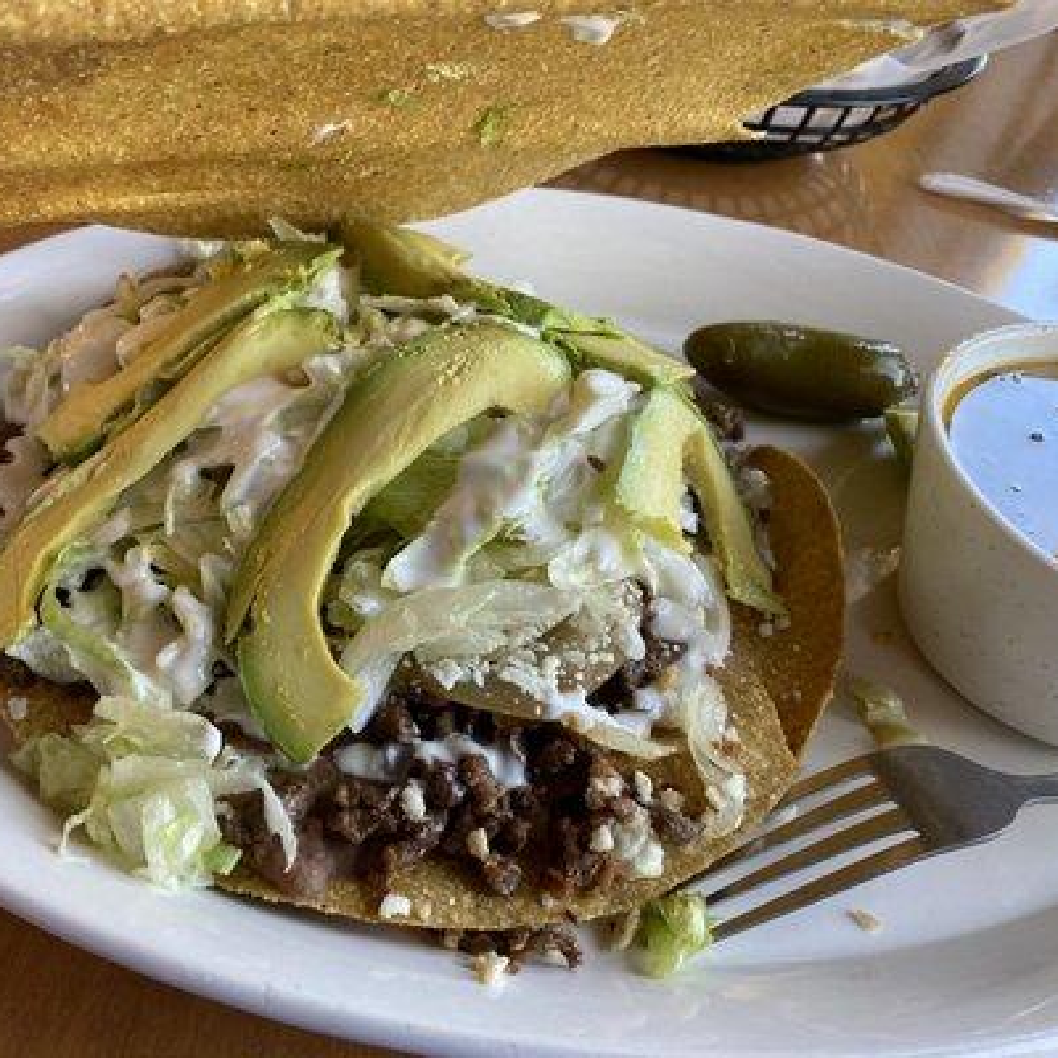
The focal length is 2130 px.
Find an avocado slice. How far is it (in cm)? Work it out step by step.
Pixel: (342, 493)
Opposite edges: (247, 694), (480, 324)
Span in pixels = sqrt((480 - 247)^2 + (694 - 324)^2) = 437 px
Physical span: about 7.1 cm
Depth = focal length * physical span / span in pixels = 2130 * 7.1 / 437 = 34.6 cm
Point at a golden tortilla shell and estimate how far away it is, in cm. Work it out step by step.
Pixel: (755, 702)
Opposite edges: (17, 733), (834, 662)
Span in pixels = sqrt((834 - 17)^2 + (733 - 662)^2) = 820 px
Physical span: about 14.3 cm
Depth = focal length * physical span / span in pixels = 2130 * 14.3 / 820 = 37.1 cm
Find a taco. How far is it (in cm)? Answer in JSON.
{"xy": [387, 588], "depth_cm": 34.4}
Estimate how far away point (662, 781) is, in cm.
35.0
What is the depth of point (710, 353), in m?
0.431
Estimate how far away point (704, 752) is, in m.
0.350
